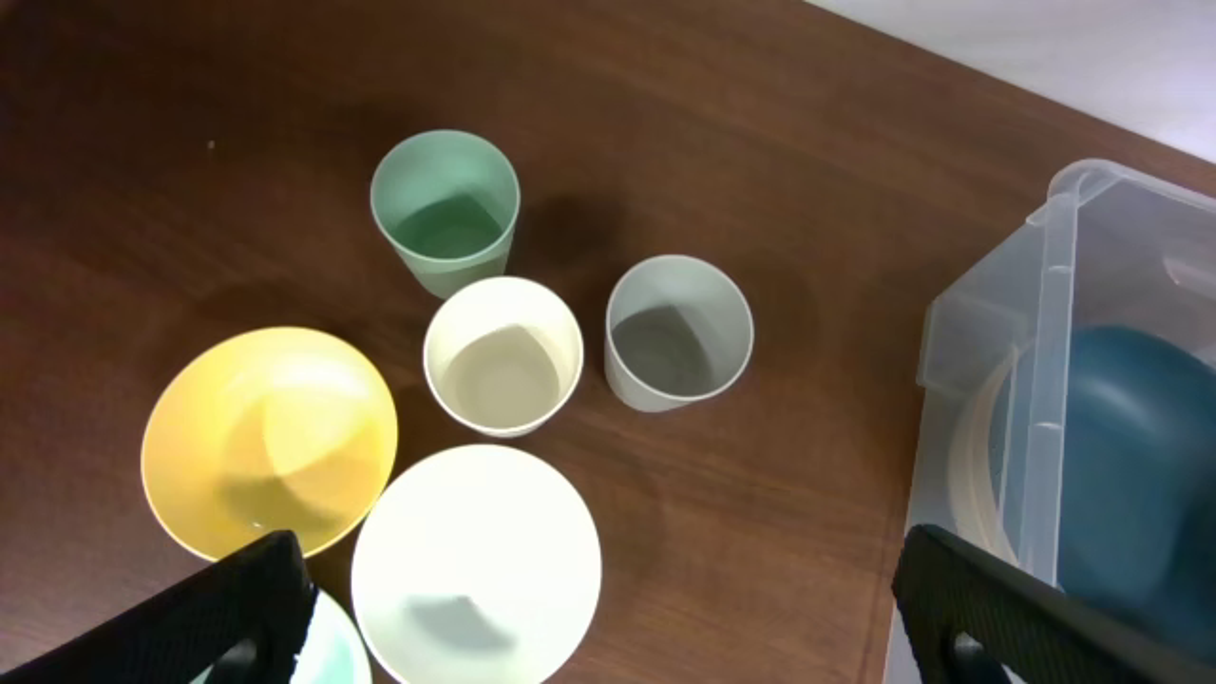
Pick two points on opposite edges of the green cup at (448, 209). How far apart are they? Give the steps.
Actual size ≈ 8.0 cm
Edges: (391, 238), (515, 176)
Apparent size = √((515 − 391)² + (238 − 176)²) = 139 px
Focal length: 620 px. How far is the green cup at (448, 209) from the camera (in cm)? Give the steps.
Distance = focal length × actual size ÷ apparent size = 620 × 8.0 ÷ 139 = 35.7 cm
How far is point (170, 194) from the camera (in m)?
0.392
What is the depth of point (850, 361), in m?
0.414
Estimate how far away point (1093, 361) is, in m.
0.378
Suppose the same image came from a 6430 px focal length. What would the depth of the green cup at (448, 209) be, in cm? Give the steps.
Distance = focal length × actual size ÷ apparent size = 6430 × 8.0 ÷ 139 = 370.1 cm
